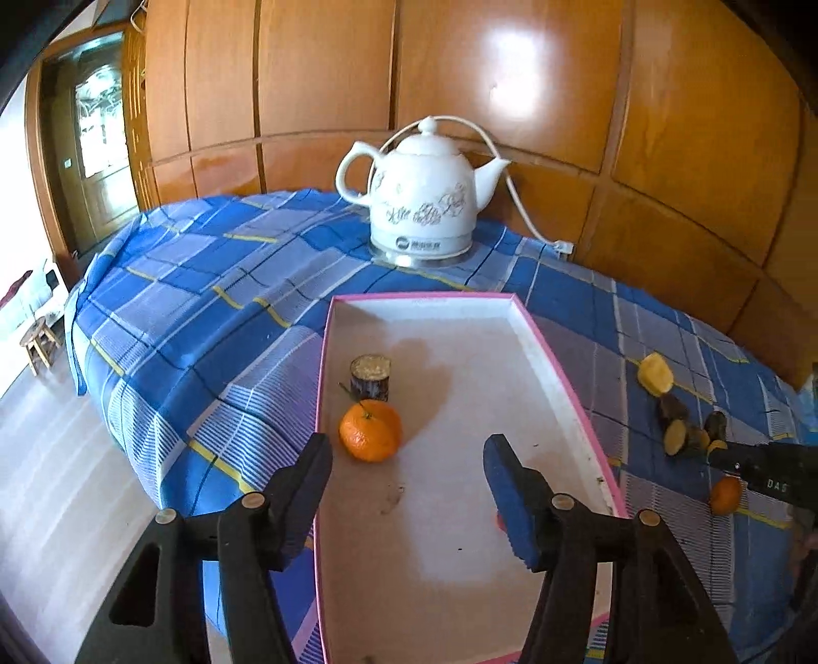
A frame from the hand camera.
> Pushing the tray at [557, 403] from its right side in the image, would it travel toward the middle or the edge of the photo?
the middle
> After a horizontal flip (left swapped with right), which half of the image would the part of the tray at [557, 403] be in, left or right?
left
